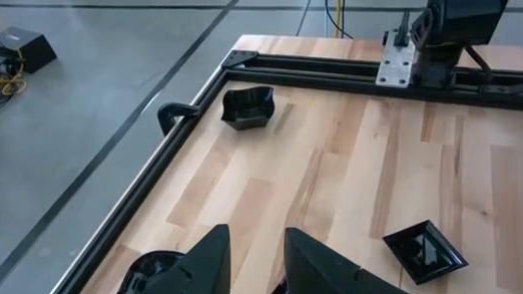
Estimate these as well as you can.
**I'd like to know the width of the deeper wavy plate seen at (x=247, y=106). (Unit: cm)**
Approx. 8.6 cm.

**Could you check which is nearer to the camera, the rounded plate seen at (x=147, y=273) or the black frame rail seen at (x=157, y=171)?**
The rounded plate.

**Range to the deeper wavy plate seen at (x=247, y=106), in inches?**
Approx. 22.3 in.

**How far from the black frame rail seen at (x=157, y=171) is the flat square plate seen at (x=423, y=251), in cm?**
Approx. 38.2 cm.

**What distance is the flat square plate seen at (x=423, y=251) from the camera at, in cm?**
Approx. 36.4 cm.

